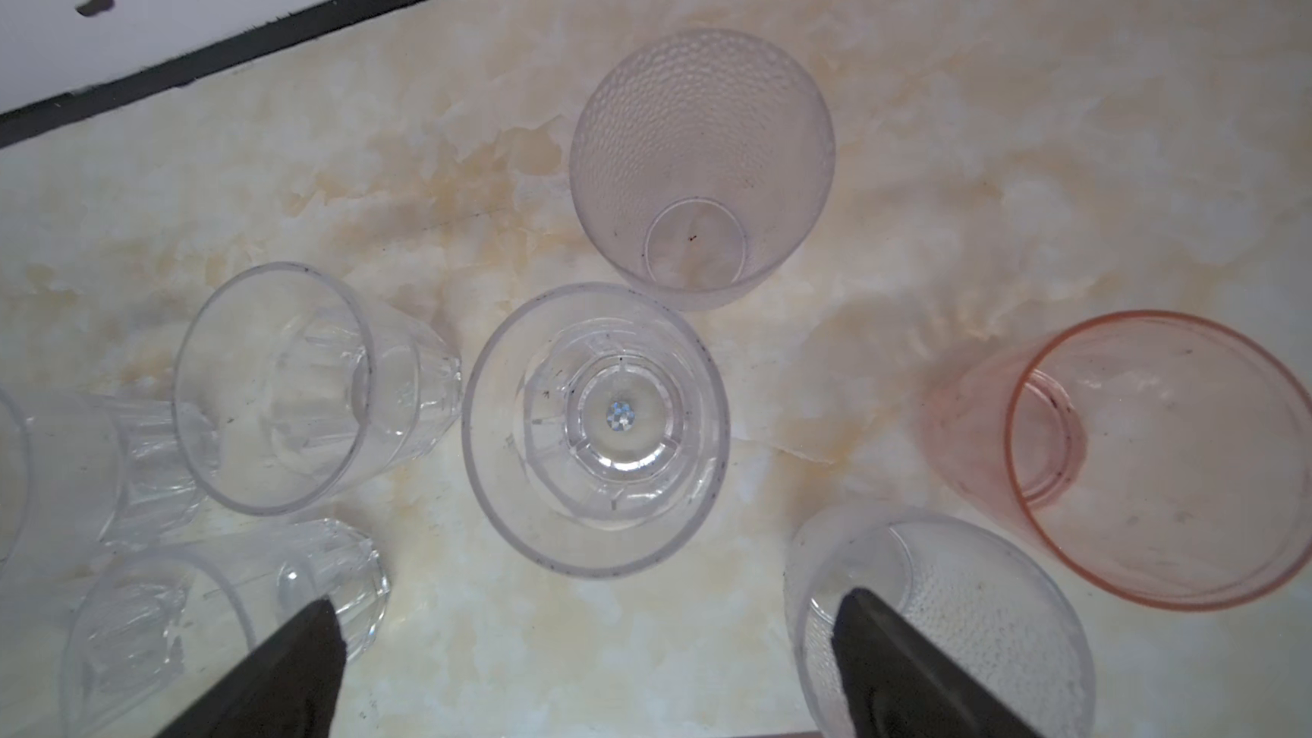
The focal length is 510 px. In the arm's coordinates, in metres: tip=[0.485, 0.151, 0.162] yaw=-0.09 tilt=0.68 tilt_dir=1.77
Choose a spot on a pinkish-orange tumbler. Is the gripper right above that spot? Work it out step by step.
Pinkish-orange tumbler: at (1133, 436)
Going straight down, the gripper lands at: (654, 505)
Gap right in the image ≈ 0.180 m
Gap up in the image ≈ 0.029 m
Image right, in the arm's axes = (cos(yaw), sin(yaw)) = (cos(-0.09), sin(-0.09)) = (0.996, -0.090)
Image up, in the arm's axes = (-sin(yaw), cos(yaw)) = (0.090, 0.996)
Move = gap right × image right + gap up × image up = 0.180 × (0.996, -0.090) + 0.029 × (0.090, 0.996) = (0.182, 0.013) m
Target = tip + move = (0.485, 0.151) + (0.182, 0.013) = (0.667, 0.164) m
Length of the move = √(0.182² + 0.013²) = 0.182 m
Lined up (within 0.02 m)? 0.182 ≥ 0.02, so no
